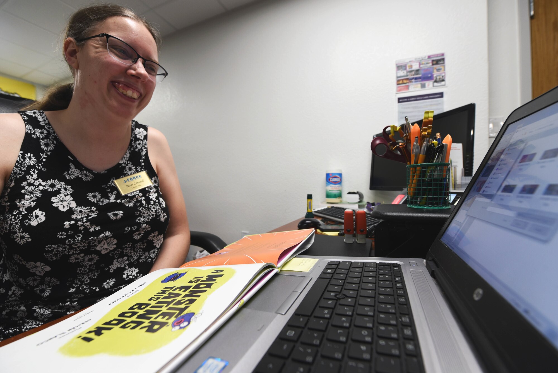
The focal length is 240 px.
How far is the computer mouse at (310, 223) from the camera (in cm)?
86.4
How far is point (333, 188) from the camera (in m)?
1.49
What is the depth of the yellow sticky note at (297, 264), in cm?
46.4
